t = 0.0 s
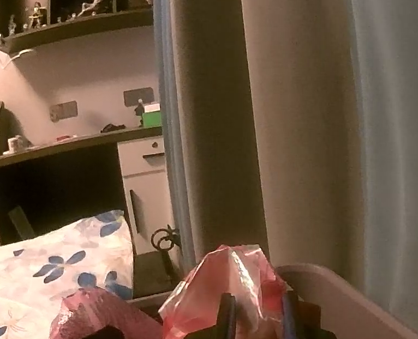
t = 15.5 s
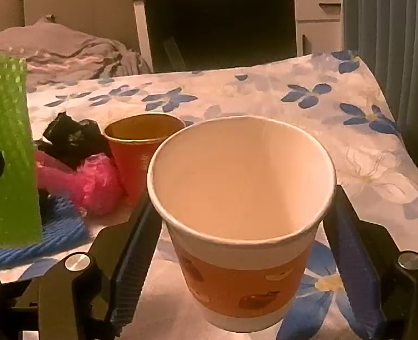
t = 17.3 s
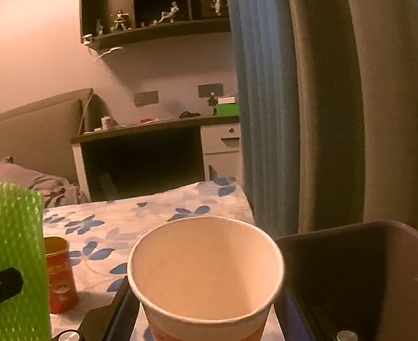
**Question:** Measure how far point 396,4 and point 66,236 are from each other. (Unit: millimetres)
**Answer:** 706 mm

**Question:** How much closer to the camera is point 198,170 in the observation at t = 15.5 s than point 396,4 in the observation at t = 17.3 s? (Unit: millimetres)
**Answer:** 151 mm

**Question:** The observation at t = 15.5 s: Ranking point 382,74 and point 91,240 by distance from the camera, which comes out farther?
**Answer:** Point 382,74

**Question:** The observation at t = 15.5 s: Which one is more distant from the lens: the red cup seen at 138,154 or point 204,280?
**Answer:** The red cup seen at 138,154

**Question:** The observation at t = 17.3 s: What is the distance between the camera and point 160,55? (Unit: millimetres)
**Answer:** 1931 mm

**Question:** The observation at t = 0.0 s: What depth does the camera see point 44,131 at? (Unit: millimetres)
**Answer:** 1851 mm

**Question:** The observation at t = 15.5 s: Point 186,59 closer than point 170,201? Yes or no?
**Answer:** No

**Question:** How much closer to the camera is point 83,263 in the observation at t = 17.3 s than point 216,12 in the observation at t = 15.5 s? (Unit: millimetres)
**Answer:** 1137 mm

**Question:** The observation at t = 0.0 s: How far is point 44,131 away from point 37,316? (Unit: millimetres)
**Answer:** 1739 mm

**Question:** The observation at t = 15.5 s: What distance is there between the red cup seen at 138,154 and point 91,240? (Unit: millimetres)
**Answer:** 96 mm

